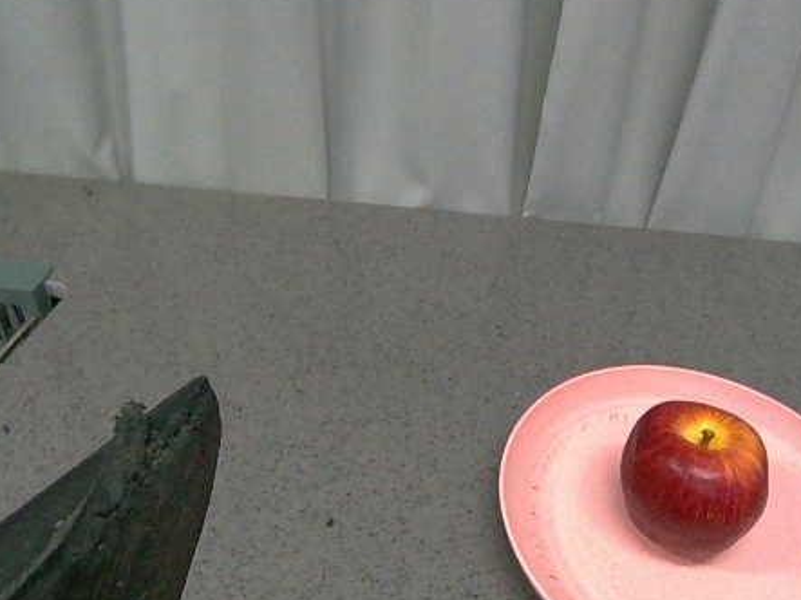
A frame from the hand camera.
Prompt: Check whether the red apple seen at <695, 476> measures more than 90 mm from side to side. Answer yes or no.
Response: no

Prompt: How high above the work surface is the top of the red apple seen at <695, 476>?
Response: roughly 82 mm

